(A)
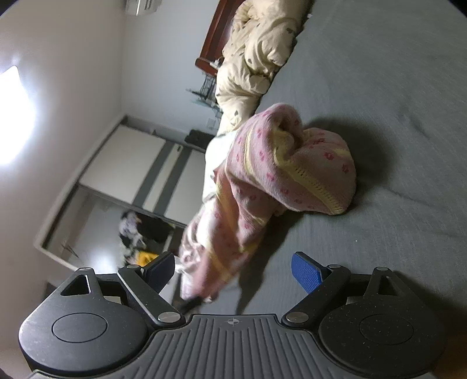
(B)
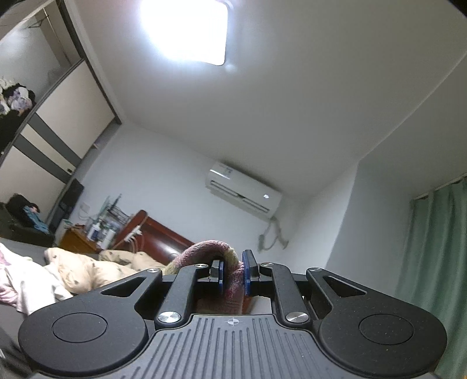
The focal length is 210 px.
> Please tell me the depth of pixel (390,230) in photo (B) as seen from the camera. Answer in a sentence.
Along the camera's viewing axis, pixel (390,230) in photo (B) is 125.8 cm out.
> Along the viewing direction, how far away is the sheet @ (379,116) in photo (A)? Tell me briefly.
The depth of the sheet @ (379,116) in photo (A) is 14.8 cm.
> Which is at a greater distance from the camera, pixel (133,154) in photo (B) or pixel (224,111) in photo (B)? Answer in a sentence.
Seen from the camera, of pixel (133,154) in photo (B) and pixel (224,111) in photo (B) the further one is pixel (133,154) in photo (B).
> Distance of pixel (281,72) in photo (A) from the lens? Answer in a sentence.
Measured from the camera, pixel (281,72) in photo (A) is 63.7 cm away.
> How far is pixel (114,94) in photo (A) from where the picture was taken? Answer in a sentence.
The z-distance from the camera to pixel (114,94) in photo (A) is 219.0 cm.
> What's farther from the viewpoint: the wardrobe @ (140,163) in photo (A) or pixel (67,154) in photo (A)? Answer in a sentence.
Of the wardrobe @ (140,163) in photo (A) and pixel (67,154) in photo (A), the one farther from the camera is the wardrobe @ (140,163) in photo (A).
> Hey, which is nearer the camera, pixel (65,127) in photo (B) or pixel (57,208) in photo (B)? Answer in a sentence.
Comparing pixel (65,127) in photo (B) with pixel (57,208) in photo (B), the nearer to the camera is pixel (65,127) in photo (B).
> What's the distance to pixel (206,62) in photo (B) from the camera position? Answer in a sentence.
Relative to the camera, pixel (206,62) in photo (B) sits at a depth of 123.2 cm.
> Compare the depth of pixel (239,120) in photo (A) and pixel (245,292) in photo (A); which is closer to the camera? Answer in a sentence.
Between pixel (239,120) in photo (A) and pixel (245,292) in photo (A), the one closer to the camera is pixel (245,292) in photo (A).
